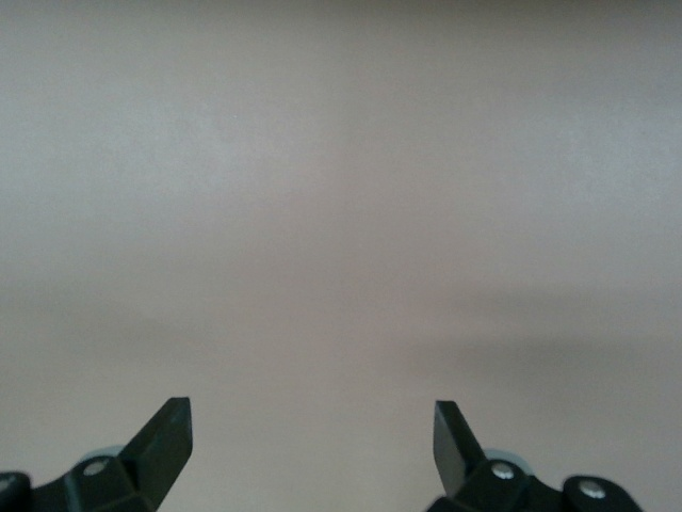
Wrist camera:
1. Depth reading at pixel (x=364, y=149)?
Maybe 0.549 m.
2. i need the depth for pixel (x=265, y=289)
About 0.583 m from the camera.
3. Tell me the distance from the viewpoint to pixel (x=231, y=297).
Roughly 0.586 m from the viewpoint.
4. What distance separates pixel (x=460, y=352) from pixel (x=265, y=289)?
The distance is about 0.290 m.
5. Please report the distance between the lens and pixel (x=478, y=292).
Approximately 0.571 m.
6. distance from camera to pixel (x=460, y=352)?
About 0.584 m from the camera.
